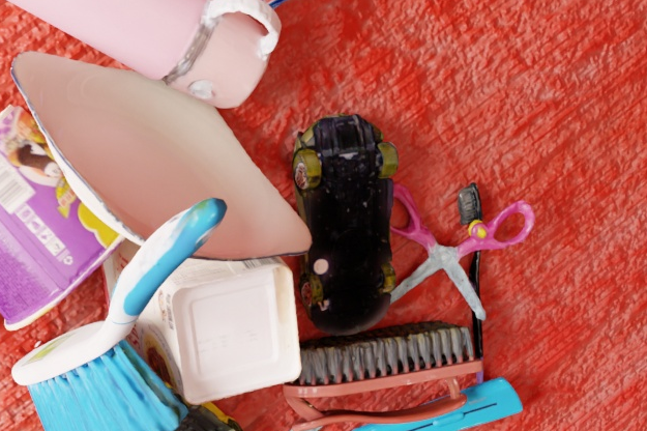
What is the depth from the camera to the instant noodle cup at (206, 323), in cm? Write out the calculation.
Edge pixels: (131, 336), (298, 335)
Physical span across the view ~ 10.7 cm
Span in the image = sqrt((298 - 131)**2 + (336 - 335)**2) = 167 px
Focal length ~ 950 px
Depth = focal length * physical span / span in the image = 950 * 10.7 / 167 = 60.9 cm
